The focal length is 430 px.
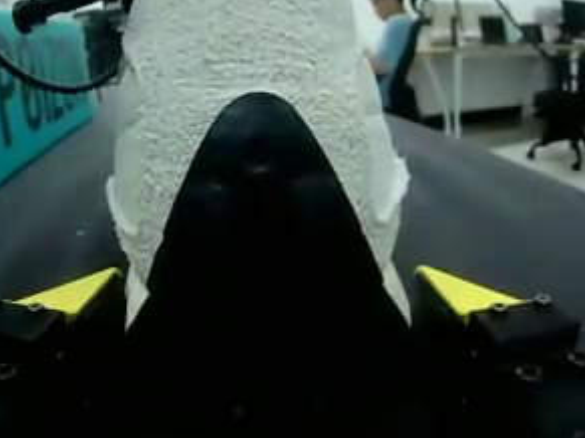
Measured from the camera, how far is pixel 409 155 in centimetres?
31.0

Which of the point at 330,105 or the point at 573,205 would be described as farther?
the point at 573,205

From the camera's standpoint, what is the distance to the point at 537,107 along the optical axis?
2.489m

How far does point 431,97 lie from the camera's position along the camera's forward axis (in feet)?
10.859

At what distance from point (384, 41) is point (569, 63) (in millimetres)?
2208

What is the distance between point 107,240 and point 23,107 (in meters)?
0.256

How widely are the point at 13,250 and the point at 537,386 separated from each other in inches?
9.00

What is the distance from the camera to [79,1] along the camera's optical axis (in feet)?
0.412

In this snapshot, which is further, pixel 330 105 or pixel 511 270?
pixel 511 270

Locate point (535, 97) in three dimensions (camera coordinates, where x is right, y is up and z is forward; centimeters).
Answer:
(169.3, 75.3, 249.7)

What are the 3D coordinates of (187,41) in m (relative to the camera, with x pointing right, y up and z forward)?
(-0.022, 0.037, 0.082)

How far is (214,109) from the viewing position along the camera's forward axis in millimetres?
82

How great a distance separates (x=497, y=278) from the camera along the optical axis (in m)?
0.149

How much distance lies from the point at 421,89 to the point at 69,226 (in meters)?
3.440

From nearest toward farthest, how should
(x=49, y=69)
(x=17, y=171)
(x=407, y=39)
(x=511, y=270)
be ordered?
(x=511, y=270) < (x=17, y=171) < (x=49, y=69) < (x=407, y=39)

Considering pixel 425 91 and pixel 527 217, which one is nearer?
pixel 527 217

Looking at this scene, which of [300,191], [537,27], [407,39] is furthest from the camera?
[537,27]

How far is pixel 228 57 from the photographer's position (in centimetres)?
8.2

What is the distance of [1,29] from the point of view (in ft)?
0.964

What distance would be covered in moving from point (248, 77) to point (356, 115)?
0.025m

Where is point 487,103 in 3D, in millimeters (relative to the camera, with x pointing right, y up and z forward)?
(1822, 993, 3534)

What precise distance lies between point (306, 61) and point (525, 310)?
0.070 meters

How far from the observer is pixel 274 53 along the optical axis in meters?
0.083
